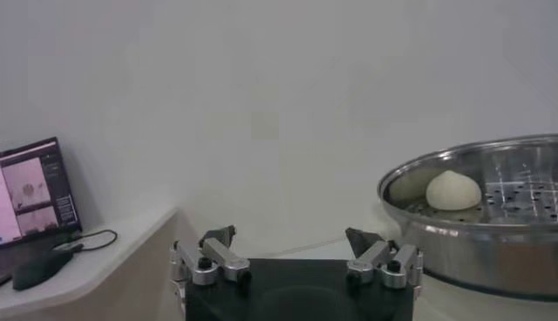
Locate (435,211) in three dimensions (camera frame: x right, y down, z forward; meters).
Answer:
(0.254, 0.075, 0.464)

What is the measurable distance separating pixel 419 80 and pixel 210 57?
1.644 feet

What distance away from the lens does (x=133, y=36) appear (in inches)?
27.53

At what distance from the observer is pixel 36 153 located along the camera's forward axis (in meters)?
0.723

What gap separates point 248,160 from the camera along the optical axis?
0.737 m

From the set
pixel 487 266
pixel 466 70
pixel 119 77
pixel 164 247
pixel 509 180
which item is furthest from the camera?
pixel 164 247

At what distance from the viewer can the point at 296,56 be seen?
0.683 meters

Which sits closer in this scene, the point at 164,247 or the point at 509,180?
the point at 509,180

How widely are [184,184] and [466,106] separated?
72.0 cm

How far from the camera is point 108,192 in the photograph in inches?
30.46

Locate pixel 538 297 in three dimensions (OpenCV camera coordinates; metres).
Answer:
(0.226, 0.115, 0.249)

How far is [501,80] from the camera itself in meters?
0.649

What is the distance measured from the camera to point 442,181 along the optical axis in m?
0.461

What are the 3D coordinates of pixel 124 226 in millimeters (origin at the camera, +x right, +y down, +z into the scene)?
(-373, 147, 688)

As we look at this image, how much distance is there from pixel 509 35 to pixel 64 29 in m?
1.046

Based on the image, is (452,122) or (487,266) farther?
(452,122)

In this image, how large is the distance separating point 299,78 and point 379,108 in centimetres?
20.6

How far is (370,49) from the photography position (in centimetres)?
66.8

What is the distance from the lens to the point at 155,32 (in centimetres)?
69.5

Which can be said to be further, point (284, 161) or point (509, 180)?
point (284, 161)

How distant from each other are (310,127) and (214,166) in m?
0.264

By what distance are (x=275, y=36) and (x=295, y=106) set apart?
0.562 feet

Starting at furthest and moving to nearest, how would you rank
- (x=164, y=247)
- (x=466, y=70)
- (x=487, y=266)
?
1. (x=164, y=247)
2. (x=466, y=70)
3. (x=487, y=266)
